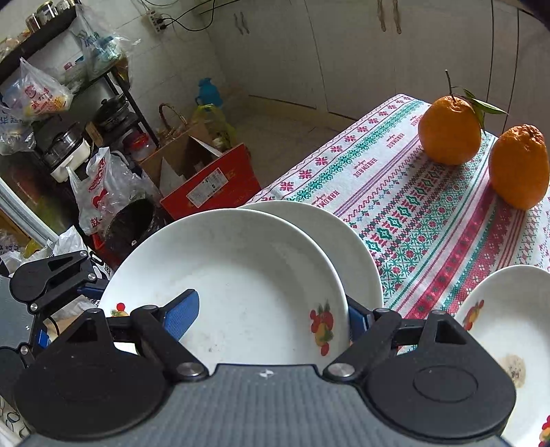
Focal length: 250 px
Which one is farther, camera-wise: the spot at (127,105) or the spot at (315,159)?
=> The spot at (127,105)
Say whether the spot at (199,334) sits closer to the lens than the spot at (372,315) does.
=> No
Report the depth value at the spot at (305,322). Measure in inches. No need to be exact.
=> 5 in
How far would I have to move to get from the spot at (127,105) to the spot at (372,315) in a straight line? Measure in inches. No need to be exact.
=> 58 in
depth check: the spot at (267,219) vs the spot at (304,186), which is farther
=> The spot at (304,186)
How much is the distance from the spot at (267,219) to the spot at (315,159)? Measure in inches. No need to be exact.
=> 7 in
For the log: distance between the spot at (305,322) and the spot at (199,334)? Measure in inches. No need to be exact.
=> 3 in
